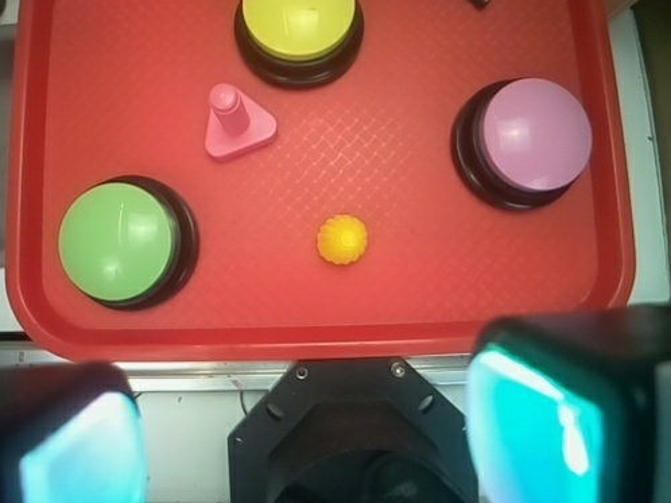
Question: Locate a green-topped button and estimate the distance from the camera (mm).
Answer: (117, 242), 247 mm

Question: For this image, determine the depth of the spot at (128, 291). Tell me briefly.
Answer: That's 252 mm.

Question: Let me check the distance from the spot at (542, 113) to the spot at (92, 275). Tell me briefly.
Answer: Roughly 288 mm.

